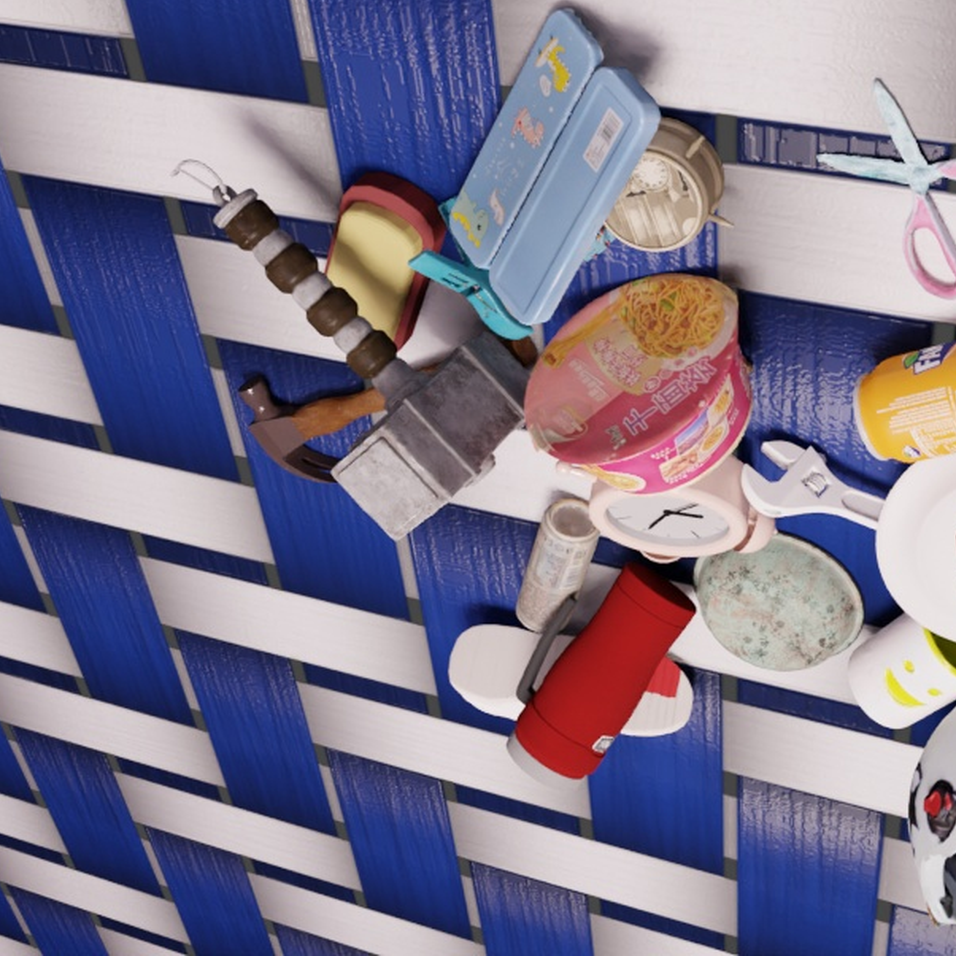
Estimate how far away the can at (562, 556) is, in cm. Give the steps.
Edges: (579, 499), (535, 632)
Physical size across the line of sight ≈ 12.8 cm
Apparent size = √((579 - 535)² + (632 - 499)²) = 140 px
Focal length ≈ 1460 px
Depth = focal length × physical size / apparent size = 1460 × 12.8 / 140 = 133.5 cm
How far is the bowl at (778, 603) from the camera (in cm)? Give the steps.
Edges: (696, 602), (862, 602)
Physical size across the line of sight ≈ 14.6 cm
Apparent size = 862 - 696 = 166 px
Depth = focal length × physical size / apparent size = 1460 × 14.6 / 166 = 128.4 cm
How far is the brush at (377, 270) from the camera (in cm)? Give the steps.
Edges: (407, 180), (361, 315)
Physical size across the line of sight ≈ 11.7 cm
Apparent size = √((407 - 361)² + (315 - 180)²) = 143 px
Depth = focal length × physical size / apparent size = 1460 × 11.7 / 143 = 119.5 cm
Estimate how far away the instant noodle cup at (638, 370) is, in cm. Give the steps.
Edges: (525, 394), (752, 394)
Physical size across the line of sight ≈ 17.1 cm
Apparent size = 752 - 525 = 227 px
Depth = focal length × physical size / apparent size = 1460 × 17.1 / 227 = 110.0 cm
